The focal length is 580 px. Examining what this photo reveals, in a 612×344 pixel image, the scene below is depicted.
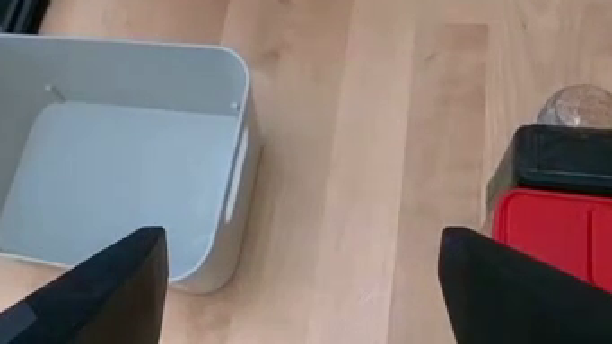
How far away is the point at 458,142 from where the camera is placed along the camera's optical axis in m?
0.380

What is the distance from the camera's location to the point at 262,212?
37.7 cm

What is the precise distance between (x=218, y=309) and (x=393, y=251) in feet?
0.371

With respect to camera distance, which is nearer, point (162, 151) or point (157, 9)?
point (162, 151)

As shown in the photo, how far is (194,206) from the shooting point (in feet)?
1.255

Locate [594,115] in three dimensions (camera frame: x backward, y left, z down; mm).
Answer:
(-313, -148, -29)

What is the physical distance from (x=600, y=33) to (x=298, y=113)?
0.204m

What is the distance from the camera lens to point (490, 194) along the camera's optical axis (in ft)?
1.138

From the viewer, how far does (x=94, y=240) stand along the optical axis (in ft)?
1.250

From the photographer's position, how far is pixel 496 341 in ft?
0.298

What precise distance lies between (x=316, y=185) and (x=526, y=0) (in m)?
0.194

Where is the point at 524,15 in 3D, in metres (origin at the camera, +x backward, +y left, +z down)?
(-0.407, -0.147, -0.107)

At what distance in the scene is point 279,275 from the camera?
0.361m

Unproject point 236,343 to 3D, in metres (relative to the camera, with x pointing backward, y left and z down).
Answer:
(-0.349, 0.043, 0.103)

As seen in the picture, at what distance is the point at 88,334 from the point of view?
67 mm

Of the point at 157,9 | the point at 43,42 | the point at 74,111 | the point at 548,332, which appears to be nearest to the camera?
the point at 548,332

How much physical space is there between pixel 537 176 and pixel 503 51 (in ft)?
0.474

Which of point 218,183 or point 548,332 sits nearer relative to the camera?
point 548,332

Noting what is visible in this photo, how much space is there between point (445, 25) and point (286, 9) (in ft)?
0.377

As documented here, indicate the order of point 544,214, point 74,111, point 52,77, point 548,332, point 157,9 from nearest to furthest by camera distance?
point 548,332
point 544,214
point 52,77
point 74,111
point 157,9

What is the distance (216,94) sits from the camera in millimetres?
375

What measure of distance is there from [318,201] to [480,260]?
0.281 meters

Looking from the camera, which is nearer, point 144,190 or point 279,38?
point 144,190
